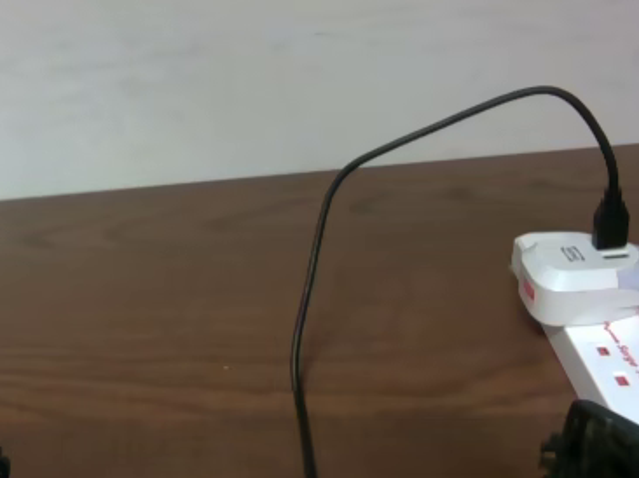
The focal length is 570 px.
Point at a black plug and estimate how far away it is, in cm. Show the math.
Pixel: (611, 215)
Endpoints: (610, 189), (610, 248)
Size in the image = 248 − 189 = 59 px
Physical size ≈ 3.3 cm
Distance from the camera = focal length × physical size / size in the image = 570 × 3.3 / 59 = 31.9 cm
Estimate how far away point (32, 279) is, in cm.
50.3
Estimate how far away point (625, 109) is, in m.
0.557
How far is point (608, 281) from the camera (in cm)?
30.0
